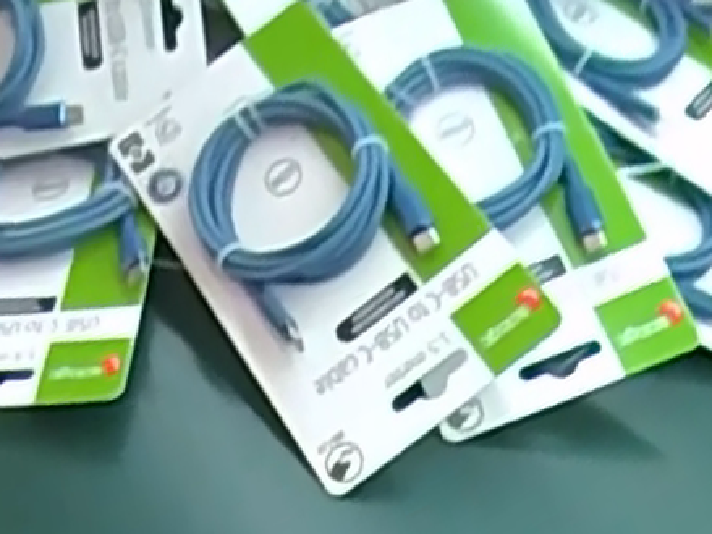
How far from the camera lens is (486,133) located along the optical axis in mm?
471

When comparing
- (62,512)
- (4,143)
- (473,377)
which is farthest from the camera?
(4,143)

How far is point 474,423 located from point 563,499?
4.5 cm

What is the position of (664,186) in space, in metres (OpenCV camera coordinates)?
(0.127, -0.033, 0.499)

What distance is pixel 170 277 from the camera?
49.0 cm

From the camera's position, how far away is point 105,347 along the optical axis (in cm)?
43.3

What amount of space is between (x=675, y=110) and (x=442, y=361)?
17.6 centimetres

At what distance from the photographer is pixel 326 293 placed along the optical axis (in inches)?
17.14

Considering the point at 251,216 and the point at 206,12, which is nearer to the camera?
the point at 251,216

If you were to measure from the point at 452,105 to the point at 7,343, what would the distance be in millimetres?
192

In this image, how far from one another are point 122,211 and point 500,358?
0.534 feet

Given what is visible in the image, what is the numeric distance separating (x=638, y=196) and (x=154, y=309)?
19.4cm

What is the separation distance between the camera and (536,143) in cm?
46.0

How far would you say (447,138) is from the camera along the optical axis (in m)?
0.475

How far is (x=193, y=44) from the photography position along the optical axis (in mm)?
503

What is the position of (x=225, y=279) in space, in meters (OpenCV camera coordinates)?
(-0.048, 0.004, 0.445)

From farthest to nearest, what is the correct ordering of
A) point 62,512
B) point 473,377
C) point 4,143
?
point 4,143 > point 62,512 > point 473,377

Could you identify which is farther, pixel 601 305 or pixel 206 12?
pixel 206 12

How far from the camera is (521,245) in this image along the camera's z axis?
1.485ft

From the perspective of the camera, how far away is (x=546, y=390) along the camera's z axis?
437mm

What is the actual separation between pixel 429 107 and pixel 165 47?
0.114 metres

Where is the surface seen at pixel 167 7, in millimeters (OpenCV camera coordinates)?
(-78, -107, 496)
